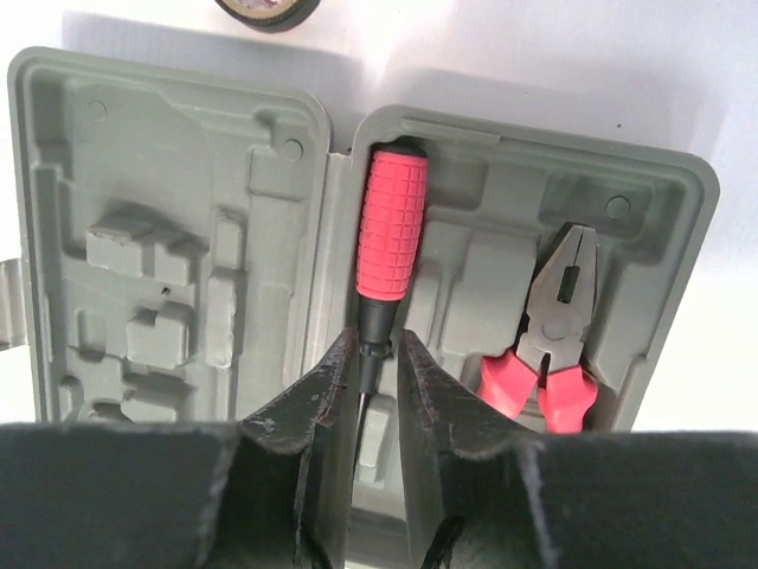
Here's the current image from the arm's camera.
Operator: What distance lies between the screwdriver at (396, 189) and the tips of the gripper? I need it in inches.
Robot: 2.0 in.
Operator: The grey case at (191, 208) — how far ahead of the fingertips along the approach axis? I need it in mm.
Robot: 65 mm.
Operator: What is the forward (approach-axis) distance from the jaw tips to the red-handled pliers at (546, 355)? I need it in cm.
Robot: It's 0.9 cm.
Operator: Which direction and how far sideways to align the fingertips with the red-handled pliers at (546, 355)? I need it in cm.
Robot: I'd say 6.5 cm right.
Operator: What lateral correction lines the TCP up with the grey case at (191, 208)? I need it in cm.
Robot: Roughly 7.7 cm left for the grey case at (191, 208).
